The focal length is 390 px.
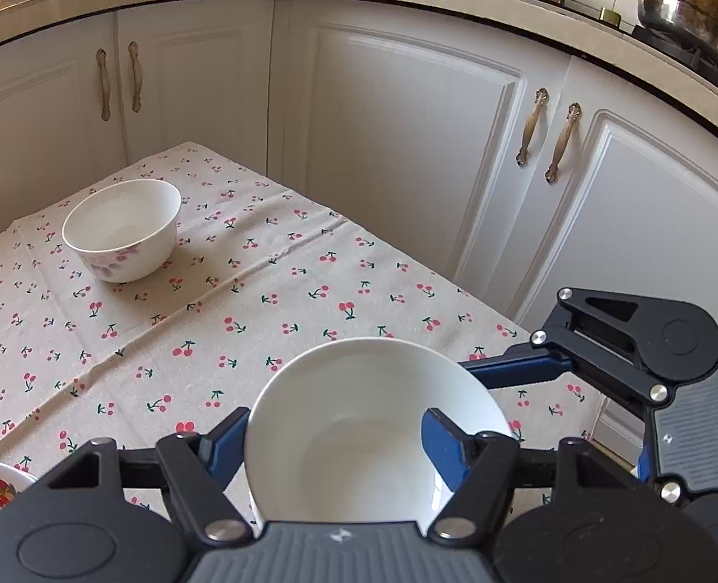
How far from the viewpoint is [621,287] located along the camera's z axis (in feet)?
1.824

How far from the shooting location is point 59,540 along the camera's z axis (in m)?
0.040

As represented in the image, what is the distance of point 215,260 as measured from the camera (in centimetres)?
32.2

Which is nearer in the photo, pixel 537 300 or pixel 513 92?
pixel 513 92

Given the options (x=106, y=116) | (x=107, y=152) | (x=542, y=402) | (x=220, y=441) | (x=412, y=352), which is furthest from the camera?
(x=107, y=152)

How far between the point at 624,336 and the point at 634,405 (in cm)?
3.0

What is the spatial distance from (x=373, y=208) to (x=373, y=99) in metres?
0.245

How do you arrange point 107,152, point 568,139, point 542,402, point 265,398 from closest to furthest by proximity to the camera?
1. point 265,398
2. point 542,402
3. point 568,139
4. point 107,152

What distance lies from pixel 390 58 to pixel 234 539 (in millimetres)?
755

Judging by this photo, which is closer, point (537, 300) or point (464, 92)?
point (464, 92)

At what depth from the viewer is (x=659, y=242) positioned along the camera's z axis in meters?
0.476

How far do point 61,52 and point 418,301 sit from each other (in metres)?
0.679

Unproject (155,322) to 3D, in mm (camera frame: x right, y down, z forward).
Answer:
(-155, 21, 269)

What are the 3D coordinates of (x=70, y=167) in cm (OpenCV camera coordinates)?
(-52.0, -24.1, 54.5)

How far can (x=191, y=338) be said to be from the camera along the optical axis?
0.864 ft

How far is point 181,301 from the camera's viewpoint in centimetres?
28.6

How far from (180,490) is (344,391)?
0.363 ft

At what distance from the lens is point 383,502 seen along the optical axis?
0.150 meters

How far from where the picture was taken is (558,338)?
0.151 metres

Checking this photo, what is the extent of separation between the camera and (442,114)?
63.9 centimetres

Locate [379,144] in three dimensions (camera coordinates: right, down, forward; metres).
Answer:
(0.044, -0.300, 0.755)

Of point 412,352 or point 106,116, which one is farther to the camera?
point 106,116

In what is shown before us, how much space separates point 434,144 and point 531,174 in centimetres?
18.9
